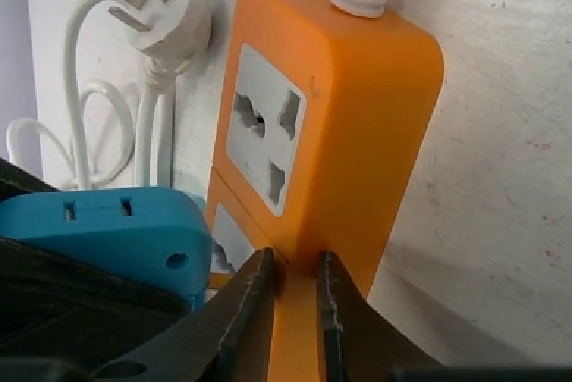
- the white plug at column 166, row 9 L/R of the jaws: Left
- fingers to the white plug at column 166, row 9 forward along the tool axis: 4.4in
